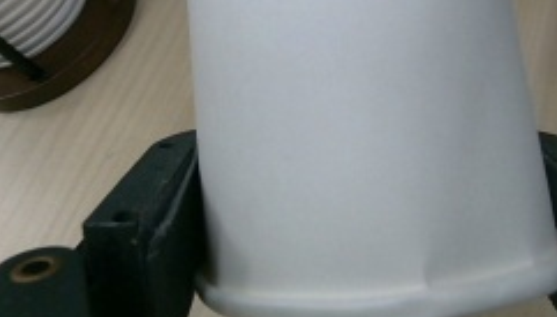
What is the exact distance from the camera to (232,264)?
0.072 metres

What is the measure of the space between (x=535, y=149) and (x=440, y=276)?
25mm

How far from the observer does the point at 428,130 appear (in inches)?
2.44

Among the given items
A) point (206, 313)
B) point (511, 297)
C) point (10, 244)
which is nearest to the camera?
point (511, 297)

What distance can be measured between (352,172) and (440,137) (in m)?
0.012

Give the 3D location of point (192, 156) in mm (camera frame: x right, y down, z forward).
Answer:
(-14, 0, 85)

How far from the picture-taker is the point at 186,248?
7.7 cm

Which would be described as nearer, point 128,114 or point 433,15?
point 433,15

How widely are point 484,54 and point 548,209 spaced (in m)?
0.025

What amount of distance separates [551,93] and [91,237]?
163 millimetres

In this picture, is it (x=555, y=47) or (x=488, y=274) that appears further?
(x=555, y=47)

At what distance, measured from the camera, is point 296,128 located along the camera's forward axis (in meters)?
0.065

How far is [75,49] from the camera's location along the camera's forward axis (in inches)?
9.64

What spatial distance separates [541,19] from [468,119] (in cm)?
15.2

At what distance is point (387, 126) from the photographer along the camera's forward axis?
0.203 ft

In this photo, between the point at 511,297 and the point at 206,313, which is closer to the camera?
the point at 511,297

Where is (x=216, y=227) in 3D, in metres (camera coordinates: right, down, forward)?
(-0.009, 0.010, 0.075)

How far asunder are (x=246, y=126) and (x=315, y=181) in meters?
0.013

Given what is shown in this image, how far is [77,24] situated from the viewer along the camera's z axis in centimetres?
25.2

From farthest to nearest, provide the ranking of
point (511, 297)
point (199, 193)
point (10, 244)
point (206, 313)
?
point (10, 244)
point (206, 313)
point (199, 193)
point (511, 297)

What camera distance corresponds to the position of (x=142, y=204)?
68mm

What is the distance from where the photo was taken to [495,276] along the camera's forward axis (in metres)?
0.062

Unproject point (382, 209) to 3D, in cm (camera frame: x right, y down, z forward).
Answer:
(1.3, 0.6, 6.2)
